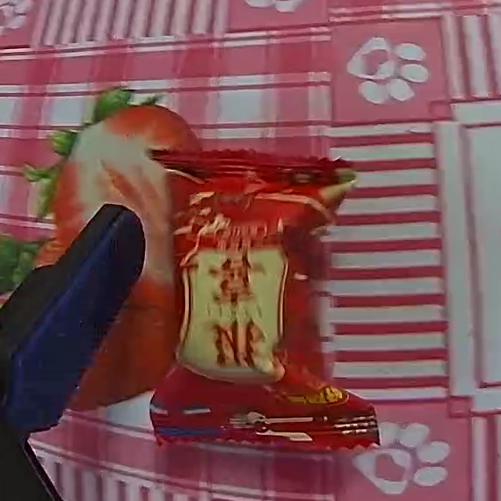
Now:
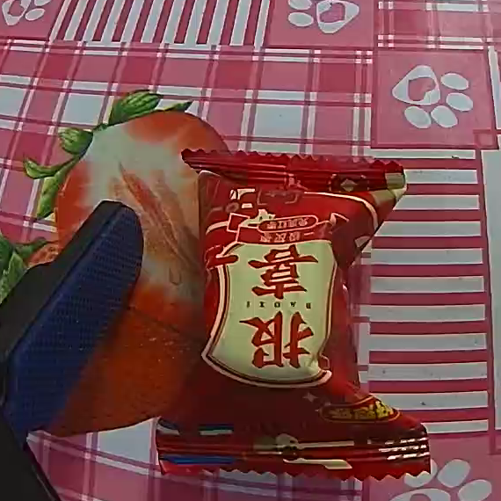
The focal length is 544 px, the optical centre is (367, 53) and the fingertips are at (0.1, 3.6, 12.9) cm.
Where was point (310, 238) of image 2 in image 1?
[259, 247]
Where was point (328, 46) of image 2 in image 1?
[285, 25]
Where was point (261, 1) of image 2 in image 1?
out of view
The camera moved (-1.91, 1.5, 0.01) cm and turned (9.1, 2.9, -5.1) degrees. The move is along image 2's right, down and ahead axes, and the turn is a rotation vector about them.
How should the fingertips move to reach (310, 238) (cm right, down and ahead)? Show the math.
Match in image 1: (259, 247)
Lens distortion: large, but it mostly cancels out here
With the camera's turn undone = (259, 247) rotated by (-9.1, -2.9, 5.1) degrees = (199, 341)
Parallax in x = 199 - 310 = -111 px
Pixels from centre = 199 - 367 = -168 px
Depth = (focal length · move right - pixels from centre · move ahead) / parallax = (544 · (-1.91) - (-168) · 0.01) / (-111) = (-1039.04 - (-1.68)) / (-111) = -1037.36 / (-111) = 9.3 cm
Right of the camera ≈ -1.0 cm
Down from the camera ≈ 3.4 cm
From the fingertips = (right, down, depth) - fingertips = (-1.0, 3.4, 9.3) - (0.1, 3.6, 12.9) = (-1.1, -0.2, -3.6) cm
Would closing now pinch that exact spot? maybe
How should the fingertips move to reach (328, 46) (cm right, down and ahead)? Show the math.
Match in image 1: (285, 25)
Lens distortion: small
With the camera's turn undone = (285, 25) rotated by (-9.1, -2.9, 5.1) degrees = (255, 103)
Parallax in x = 255 - 328 = -73 px
Pixels from centre = 255 - 367 = -112 px
Depth = (focal length · move right - pixels from centre · move ahead) / parallax = (544 · (-1.91) - (-112) · 0.01) / (-73) = (-1039.04 - (-1.12)) / (-73) = -1037.92 / (-73) = 14.2 cm
Right of the camera = (x - centre x) · depth / focal length = (328 - 367) · 14.2 / 544 = -1.0 cm
Down from the camera = (y - centre y) · depth / focal length = (46 - 53) · 14.2 / 544 = -0.2 cm
From the fingertips = (right, down, depth) - fingertips = (-1.0, -0.2, 14.2) - (0.1, 3.6, 12.9) = (-1.1, -3.8, 1.3) cm
Would closing now pinch that exact spot? no
